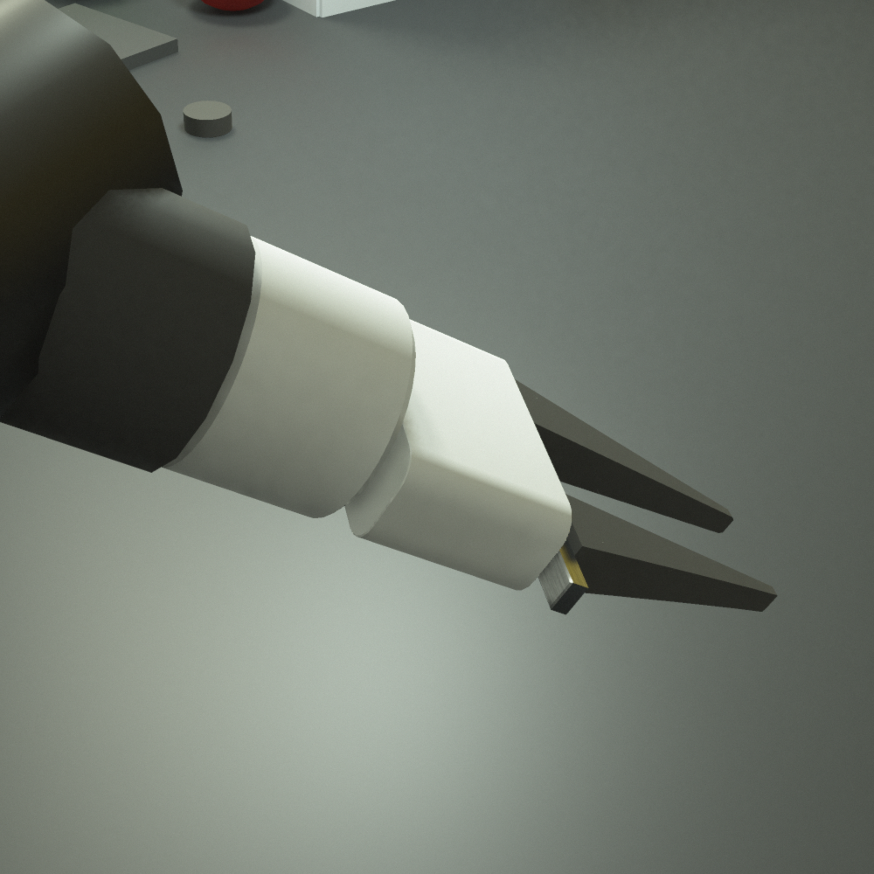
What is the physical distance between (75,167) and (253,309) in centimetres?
5.2

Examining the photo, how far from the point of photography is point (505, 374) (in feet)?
1.372

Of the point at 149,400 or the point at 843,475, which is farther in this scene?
the point at 843,475

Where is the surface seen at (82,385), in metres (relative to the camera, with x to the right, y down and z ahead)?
(-0.079, -0.011, 0.321)

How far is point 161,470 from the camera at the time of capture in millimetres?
632

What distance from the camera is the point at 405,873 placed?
1.523ft

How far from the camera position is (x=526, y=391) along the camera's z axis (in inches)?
17.13

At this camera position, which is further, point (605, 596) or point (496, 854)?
point (605, 596)

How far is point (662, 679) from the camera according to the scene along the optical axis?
1.771 ft

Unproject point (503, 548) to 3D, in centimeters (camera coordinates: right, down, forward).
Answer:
(1.7, 2.8, 36.8)

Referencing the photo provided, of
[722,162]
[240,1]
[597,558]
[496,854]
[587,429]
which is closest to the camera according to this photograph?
[597,558]

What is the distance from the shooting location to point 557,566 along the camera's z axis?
1.218ft

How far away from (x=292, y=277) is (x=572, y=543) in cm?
10.2

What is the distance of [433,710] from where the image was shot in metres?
0.522

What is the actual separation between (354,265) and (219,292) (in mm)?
463

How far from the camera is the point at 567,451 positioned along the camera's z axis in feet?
1.408
